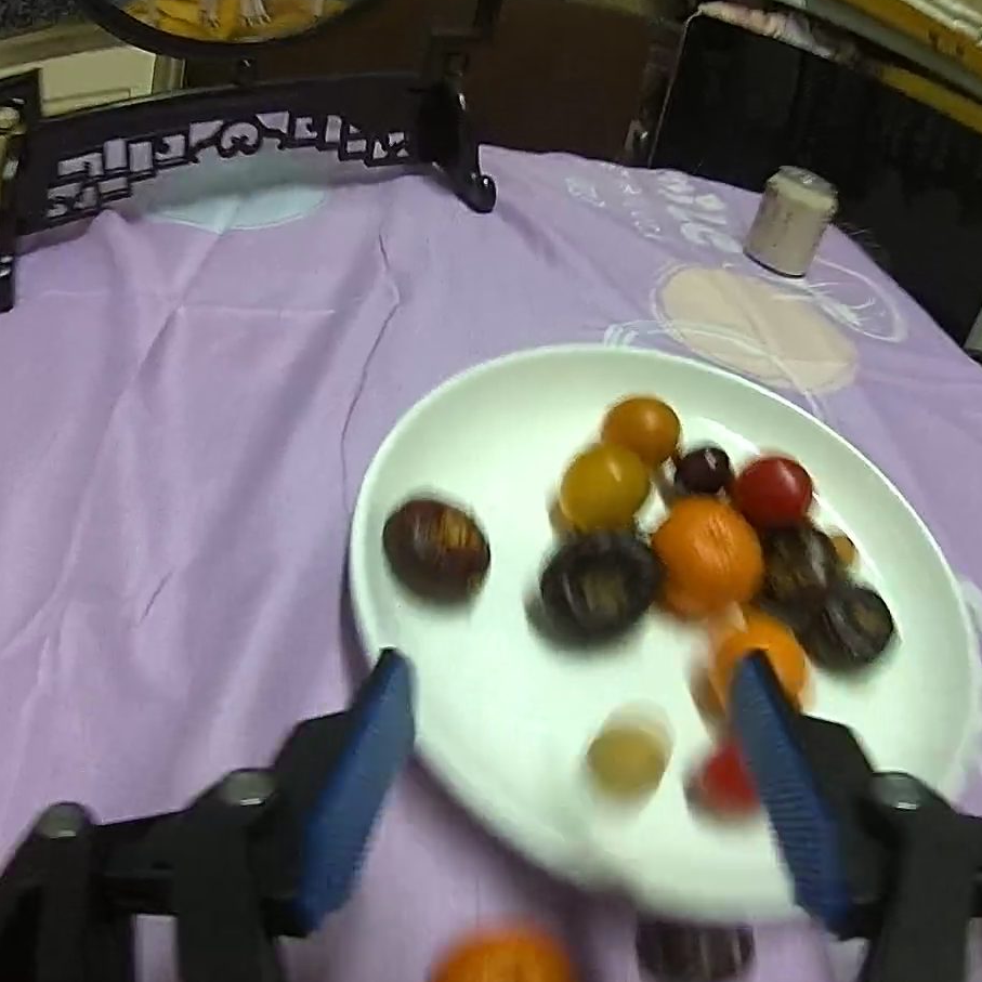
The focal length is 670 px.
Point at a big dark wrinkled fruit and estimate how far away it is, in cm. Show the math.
Position in the image: (434, 547)
Opposite edges: (383, 530), (486, 571)
Size in the image = sqrt((486 - 383)**2 + (571 - 530)**2) = 111 px
True size ~ 3.8 cm
Depth = focal length * true size / size in the image = 670 * 3.8 / 111 = 22.9 cm
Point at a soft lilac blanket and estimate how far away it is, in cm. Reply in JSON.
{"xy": [49, 551], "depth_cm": 20.1}
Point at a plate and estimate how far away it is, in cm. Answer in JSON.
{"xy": [512, 708], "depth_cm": 20.9}
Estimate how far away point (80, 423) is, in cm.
24.9
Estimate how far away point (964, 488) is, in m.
0.382
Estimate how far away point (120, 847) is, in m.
0.065
